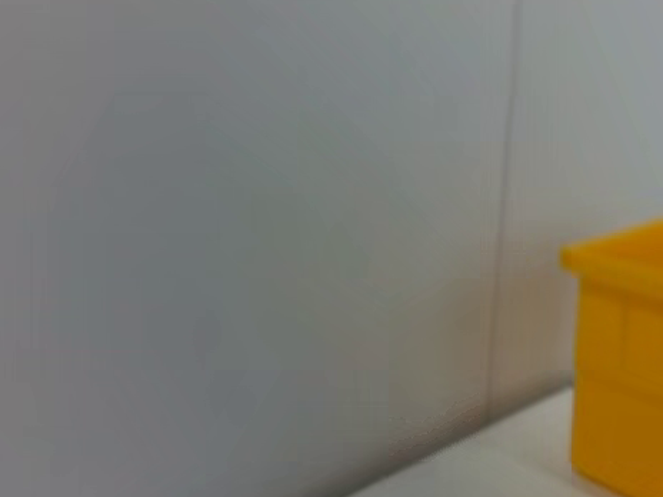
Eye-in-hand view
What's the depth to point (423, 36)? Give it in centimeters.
41
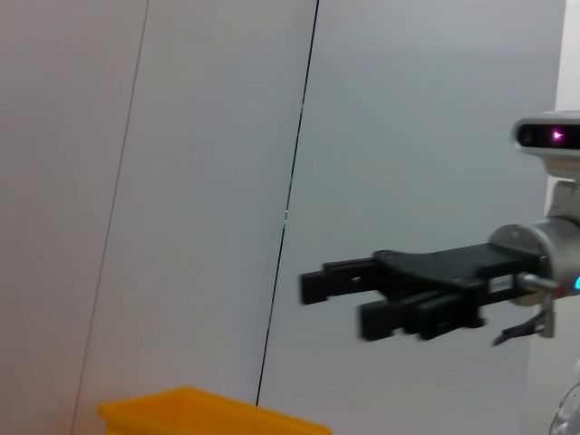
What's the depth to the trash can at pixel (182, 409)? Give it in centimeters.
63
